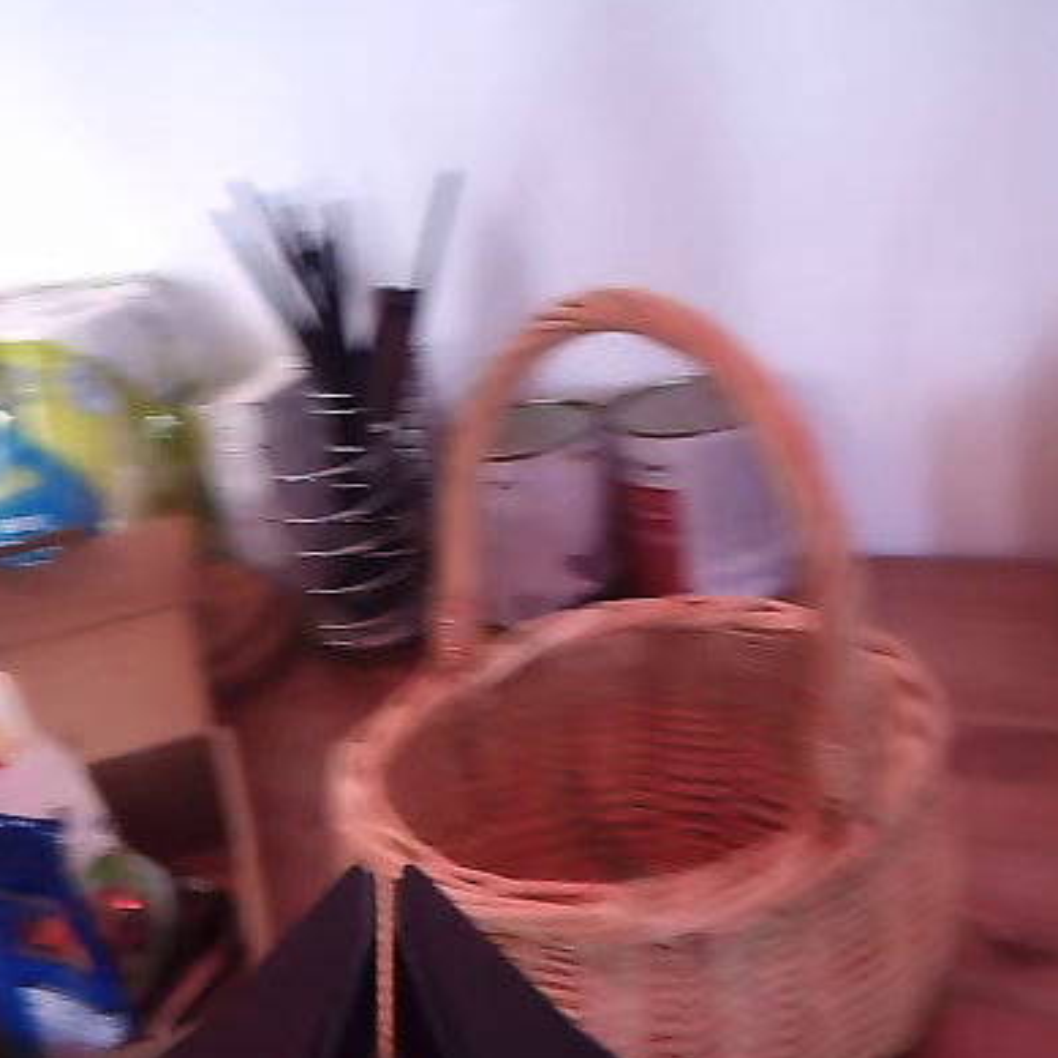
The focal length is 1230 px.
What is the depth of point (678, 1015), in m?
0.35
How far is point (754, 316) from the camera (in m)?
0.72
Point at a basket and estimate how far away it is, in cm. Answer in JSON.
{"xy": [675, 800], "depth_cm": 52.0}
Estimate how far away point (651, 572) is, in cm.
73.1
